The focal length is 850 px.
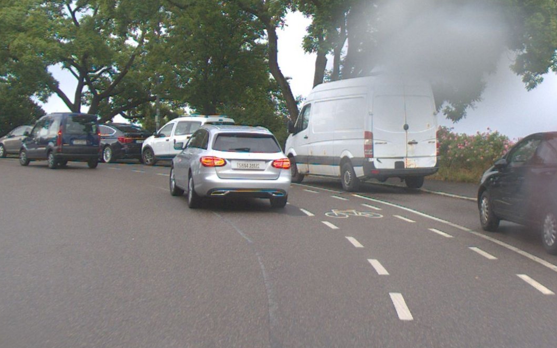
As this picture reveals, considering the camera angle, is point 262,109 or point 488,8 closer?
point 488,8

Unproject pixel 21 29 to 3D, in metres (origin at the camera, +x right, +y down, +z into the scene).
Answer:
(-11.96, -6.44, 40.24)

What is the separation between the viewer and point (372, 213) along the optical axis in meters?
14.8

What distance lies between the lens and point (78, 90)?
47.8 m

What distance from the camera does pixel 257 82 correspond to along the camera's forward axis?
39.1m

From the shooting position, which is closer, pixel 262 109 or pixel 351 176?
pixel 351 176

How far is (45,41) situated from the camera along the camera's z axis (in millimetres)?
38031

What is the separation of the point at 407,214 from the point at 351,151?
5.56 meters

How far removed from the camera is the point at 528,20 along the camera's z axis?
25.8 meters

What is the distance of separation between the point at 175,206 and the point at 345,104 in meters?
6.33

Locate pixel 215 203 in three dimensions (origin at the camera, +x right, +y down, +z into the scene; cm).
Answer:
(-107, 46, 1453)

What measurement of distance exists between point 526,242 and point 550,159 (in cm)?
110

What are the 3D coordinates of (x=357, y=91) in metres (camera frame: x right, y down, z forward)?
(1.87, -1.85, 19.83)

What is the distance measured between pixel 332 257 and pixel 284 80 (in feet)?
79.3

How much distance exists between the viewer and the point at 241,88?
124 ft

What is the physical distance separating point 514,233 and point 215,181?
198 inches

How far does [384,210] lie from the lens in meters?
15.5

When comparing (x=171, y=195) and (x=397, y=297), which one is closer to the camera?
(x=397, y=297)

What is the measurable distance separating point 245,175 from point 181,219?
1.44 metres

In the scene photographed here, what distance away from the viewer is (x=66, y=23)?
129 ft

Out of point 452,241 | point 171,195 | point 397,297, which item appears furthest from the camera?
point 171,195

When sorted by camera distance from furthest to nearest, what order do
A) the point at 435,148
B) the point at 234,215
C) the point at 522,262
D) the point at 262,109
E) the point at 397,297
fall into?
the point at 262,109 > the point at 435,148 > the point at 234,215 > the point at 522,262 > the point at 397,297

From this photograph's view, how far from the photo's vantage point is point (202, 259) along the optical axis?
31.0 feet
